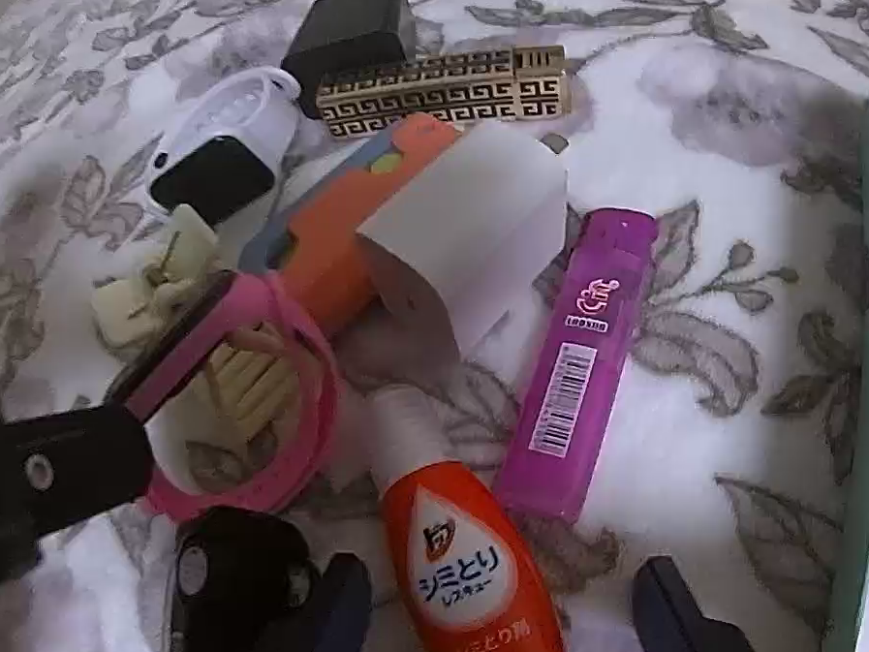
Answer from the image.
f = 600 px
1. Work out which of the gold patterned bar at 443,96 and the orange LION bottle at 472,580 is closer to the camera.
orange LION bottle
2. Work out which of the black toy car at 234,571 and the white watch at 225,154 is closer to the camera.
black toy car
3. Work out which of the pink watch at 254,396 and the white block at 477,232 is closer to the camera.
white block
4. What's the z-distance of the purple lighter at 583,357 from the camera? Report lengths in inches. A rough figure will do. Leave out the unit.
5
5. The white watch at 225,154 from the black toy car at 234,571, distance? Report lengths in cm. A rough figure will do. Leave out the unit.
12
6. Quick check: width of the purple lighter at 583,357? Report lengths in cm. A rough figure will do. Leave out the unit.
2
